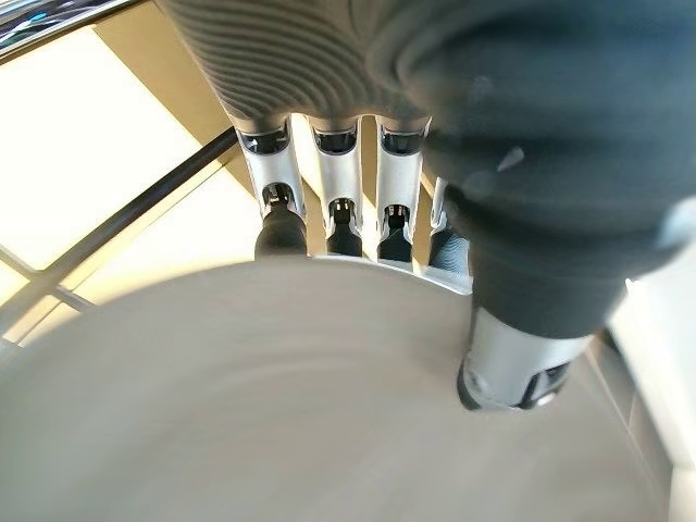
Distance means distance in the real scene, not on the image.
Q: Length of the straight line joining the spot at 220,445 and the spot at 328,189?
A: 11.8 cm
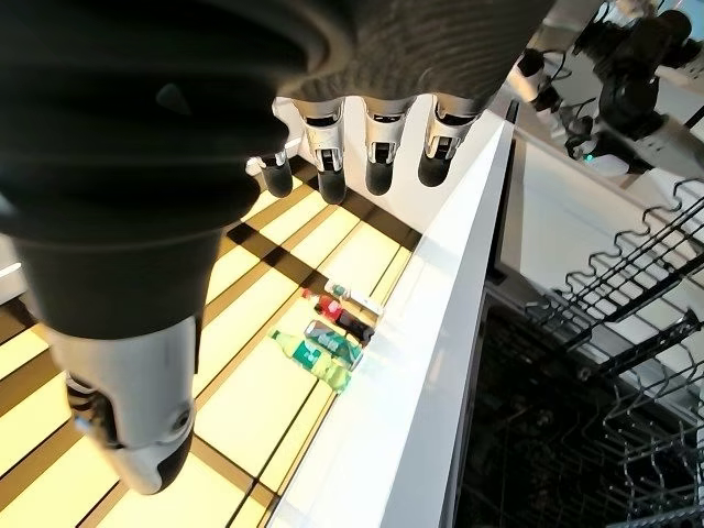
Q: Length of the straight line joining the spot at 120,178 and the spot at 282,429?
A: 96.7 cm
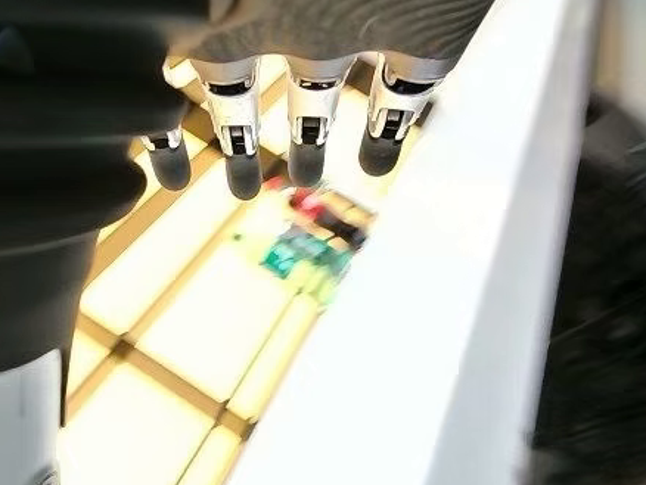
Q: Length of the straight line joining the spot at 295,152 and the spot at 108,109?
A: 12.3 cm
